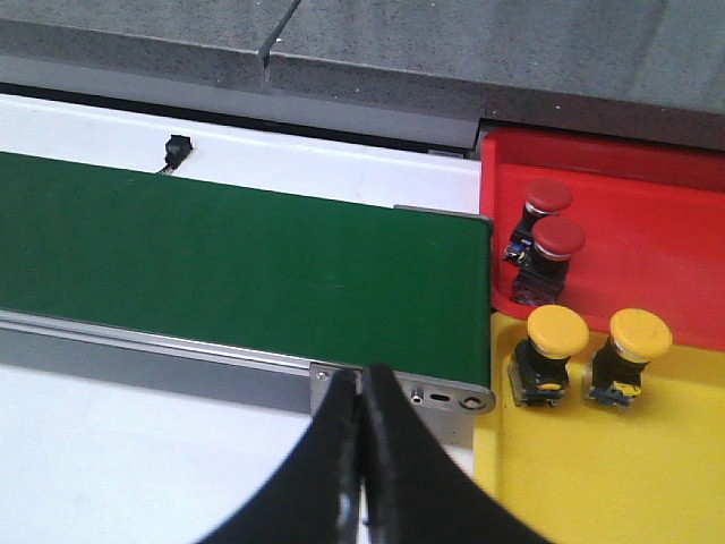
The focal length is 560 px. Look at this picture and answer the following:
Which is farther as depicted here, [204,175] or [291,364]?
[204,175]

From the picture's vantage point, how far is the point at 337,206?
438 millimetres

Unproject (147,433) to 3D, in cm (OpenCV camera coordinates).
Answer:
(-14.2, 11.8, 37.9)

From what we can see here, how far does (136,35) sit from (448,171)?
1.128ft

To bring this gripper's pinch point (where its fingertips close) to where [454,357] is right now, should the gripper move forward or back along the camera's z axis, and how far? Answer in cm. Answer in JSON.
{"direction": "forward", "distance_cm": 23.0}

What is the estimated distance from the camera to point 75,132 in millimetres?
611

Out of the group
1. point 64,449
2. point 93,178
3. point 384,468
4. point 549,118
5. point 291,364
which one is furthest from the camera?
point 549,118

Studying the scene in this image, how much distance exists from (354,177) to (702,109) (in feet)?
1.079

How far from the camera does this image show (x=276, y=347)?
34.7cm

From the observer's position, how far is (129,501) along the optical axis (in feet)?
1.142

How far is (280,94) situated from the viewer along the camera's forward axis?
1.936 feet

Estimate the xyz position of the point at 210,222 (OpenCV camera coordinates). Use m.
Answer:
(-0.112, -0.027, 0.419)

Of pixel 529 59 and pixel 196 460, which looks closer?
pixel 196 460

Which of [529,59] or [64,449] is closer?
[64,449]

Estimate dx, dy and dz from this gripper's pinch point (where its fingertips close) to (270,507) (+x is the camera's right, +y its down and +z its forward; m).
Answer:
(-0.014, -0.002, -0.049)

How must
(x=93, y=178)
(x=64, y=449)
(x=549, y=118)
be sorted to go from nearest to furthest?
(x=64, y=449) → (x=93, y=178) → (x=549, y=118)

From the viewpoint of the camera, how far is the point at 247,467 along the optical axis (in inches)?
14.41

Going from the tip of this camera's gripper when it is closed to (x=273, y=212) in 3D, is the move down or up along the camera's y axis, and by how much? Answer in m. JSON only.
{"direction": "up", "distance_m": 0.068}

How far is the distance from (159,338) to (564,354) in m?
0.253

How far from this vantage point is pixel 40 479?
355mm

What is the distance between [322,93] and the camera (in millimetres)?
571

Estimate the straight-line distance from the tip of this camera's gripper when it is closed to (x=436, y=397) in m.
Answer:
0.232

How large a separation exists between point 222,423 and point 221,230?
0.450 feet

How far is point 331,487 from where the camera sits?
2.82 inches

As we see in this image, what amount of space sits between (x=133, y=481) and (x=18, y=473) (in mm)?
73

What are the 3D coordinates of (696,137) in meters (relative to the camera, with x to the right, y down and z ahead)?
(0.318, -0.114, 0.531)

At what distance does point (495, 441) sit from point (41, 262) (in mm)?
327
